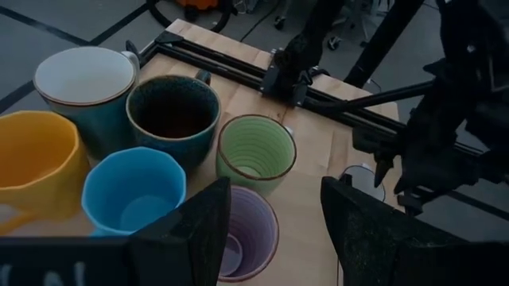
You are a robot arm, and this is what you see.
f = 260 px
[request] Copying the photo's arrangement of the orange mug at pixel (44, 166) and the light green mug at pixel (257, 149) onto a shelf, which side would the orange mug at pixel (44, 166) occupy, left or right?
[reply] left
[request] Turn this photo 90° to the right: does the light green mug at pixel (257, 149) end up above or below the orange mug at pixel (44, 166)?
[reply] below
